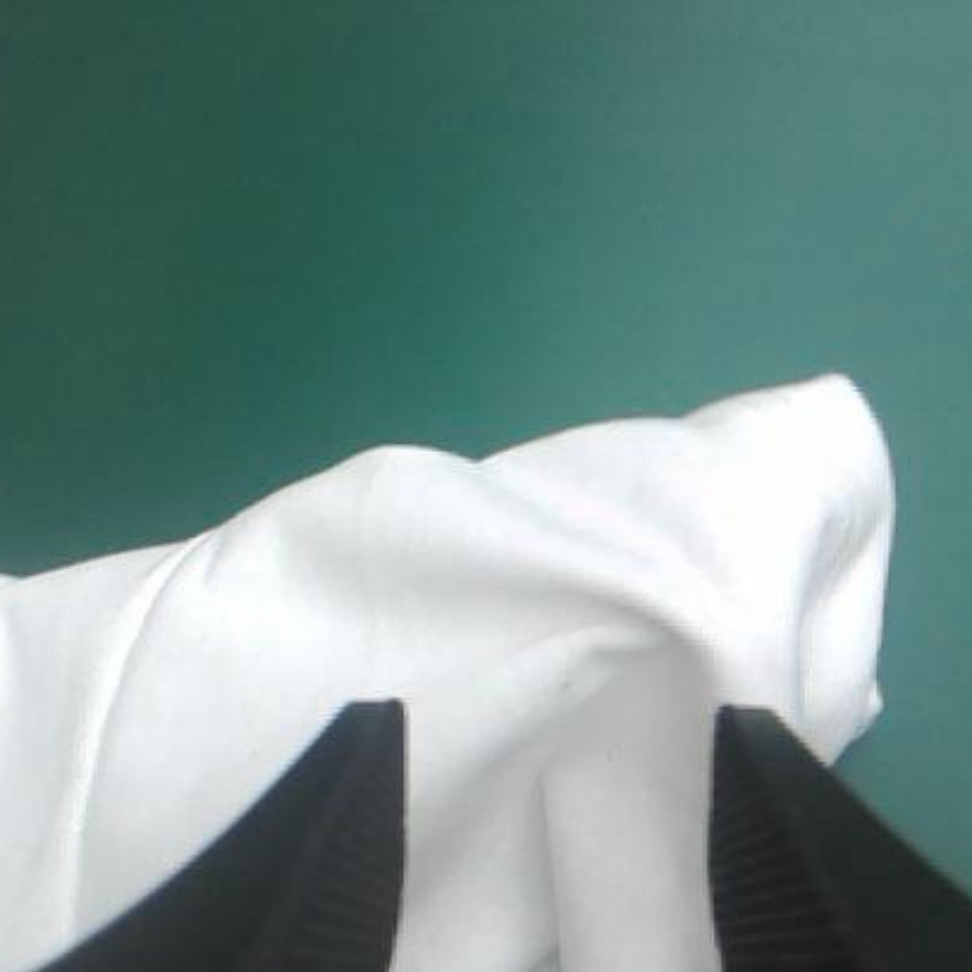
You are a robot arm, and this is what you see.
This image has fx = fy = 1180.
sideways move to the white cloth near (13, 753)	Left: 4 inches.
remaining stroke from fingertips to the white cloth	3 inches.
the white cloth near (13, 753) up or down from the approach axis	Down.
